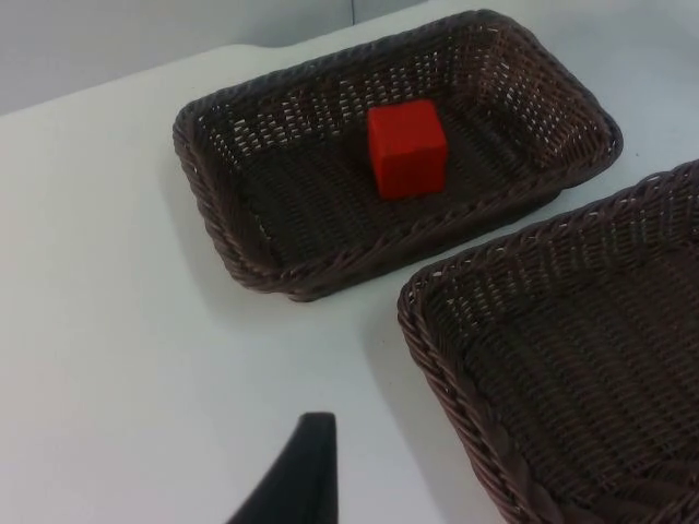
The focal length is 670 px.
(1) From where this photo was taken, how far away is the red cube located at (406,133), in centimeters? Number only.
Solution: 48.1
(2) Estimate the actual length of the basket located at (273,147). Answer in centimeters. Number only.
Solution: 29.4
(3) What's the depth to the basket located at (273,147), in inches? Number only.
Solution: 21.5
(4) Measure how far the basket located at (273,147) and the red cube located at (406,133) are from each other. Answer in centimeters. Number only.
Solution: 12.2
